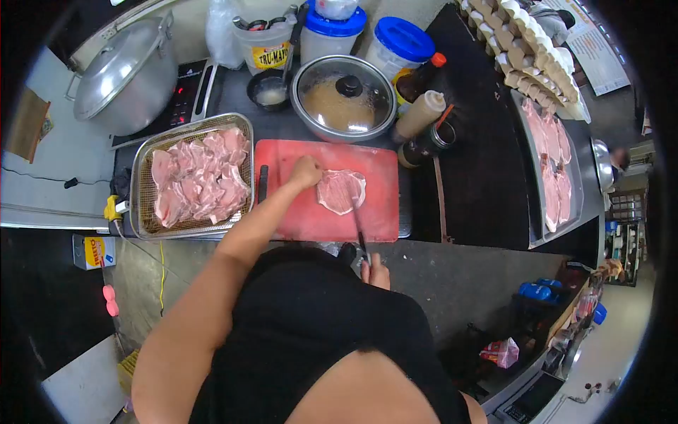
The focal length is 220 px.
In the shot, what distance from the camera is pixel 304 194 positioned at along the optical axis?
1.822 feet

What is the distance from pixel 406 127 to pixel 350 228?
1.008 ft

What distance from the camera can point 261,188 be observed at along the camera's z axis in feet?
1.78

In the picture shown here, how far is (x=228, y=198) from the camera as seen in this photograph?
444 mm

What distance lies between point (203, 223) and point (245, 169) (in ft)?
0.52

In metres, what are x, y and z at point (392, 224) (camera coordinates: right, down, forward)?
(0.163, 0.017, 0.575)

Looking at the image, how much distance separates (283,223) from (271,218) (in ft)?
0.58

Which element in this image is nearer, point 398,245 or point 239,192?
point 239,192

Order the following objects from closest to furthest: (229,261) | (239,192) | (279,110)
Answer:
(229,261), (239,192), (279,110)

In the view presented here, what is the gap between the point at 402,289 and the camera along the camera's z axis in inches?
56.26

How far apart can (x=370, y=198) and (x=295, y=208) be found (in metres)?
0.20

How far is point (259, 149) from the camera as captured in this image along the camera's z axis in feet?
1.73

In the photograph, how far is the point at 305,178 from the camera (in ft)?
1.42

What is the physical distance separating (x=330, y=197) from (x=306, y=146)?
0.494 feet

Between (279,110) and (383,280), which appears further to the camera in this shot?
(279,110)

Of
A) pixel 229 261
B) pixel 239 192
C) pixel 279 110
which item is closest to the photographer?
pixel 229 261

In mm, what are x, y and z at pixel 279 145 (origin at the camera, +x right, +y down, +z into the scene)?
(-139, -189, 536)

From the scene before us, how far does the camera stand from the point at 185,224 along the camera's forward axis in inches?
17.36

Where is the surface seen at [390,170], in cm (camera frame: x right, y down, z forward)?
(16.3, -13.2, 58.0)

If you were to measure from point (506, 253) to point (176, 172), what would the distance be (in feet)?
7.26

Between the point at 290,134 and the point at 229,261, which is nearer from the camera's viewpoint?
the point at 229,261

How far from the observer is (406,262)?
1.40 meters

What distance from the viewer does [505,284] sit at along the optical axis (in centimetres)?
148.3
